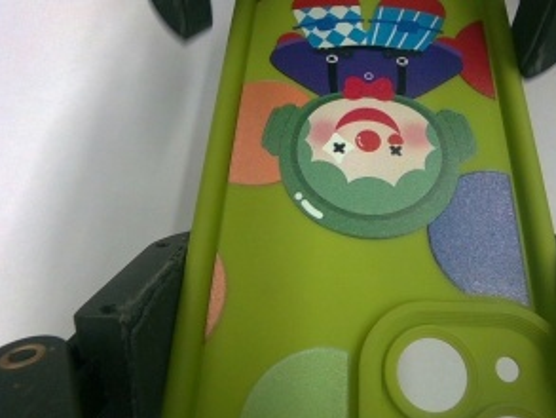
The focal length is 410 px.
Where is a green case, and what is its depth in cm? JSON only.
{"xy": [374, 341], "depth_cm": 6.9}
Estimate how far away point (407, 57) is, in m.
0.095
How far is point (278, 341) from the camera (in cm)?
7.1
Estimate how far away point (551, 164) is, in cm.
19.1
